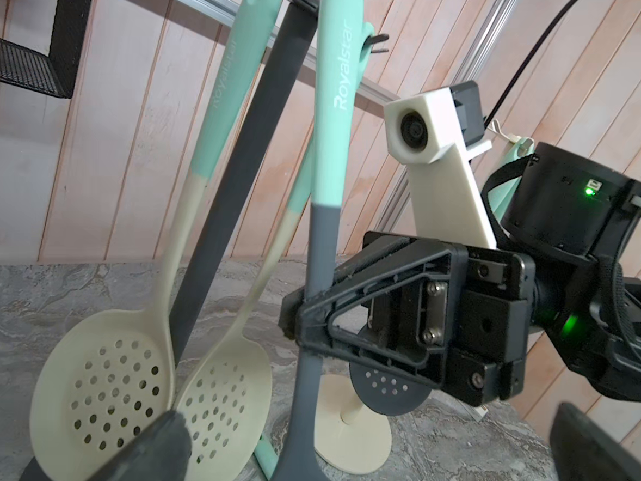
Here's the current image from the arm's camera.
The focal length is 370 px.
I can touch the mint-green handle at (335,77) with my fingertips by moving 0.6in left, 2.7in up and 3.6in forward.
